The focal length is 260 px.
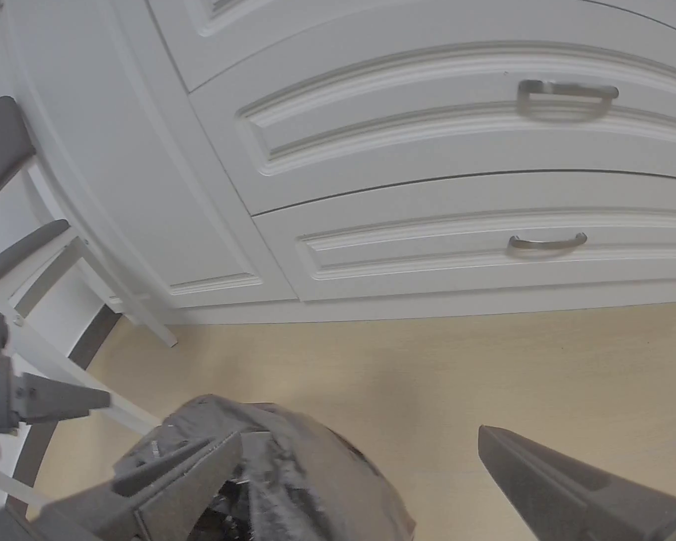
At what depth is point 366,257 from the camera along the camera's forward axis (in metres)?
0.374

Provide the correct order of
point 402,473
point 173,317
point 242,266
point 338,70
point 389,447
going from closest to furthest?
point 338,70 → point 402,473 → point 389,447 → point 242,266 → point 173,317

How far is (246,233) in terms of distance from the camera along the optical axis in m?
0.394

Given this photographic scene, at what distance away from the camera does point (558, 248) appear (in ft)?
0.866

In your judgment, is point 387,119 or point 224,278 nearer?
point 387,119

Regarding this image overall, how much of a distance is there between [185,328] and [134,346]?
0.865 feet

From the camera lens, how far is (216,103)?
26.5cm

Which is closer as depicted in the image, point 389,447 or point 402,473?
point 402,473

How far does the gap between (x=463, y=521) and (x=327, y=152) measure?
464 mm

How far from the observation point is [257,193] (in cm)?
33.9

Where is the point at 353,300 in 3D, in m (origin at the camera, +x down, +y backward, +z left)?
(0.054, -0.455, -0.028)

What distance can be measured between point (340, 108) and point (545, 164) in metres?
0.227

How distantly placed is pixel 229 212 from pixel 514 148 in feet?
1.232

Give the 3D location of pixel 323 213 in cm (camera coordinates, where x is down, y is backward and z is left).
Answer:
(-7.6, -34.1, 2.0)

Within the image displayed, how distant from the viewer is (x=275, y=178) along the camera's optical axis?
12.54 inches

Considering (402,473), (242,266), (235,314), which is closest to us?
(402,473)

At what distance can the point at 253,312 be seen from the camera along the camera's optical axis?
21.81 inches

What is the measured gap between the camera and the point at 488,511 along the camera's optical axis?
0.636ft

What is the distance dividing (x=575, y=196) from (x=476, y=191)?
12.7 centimetres

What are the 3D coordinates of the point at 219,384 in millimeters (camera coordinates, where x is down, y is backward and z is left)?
(235, -488, 255)

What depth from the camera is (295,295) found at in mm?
472

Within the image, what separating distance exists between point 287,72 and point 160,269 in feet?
1.579
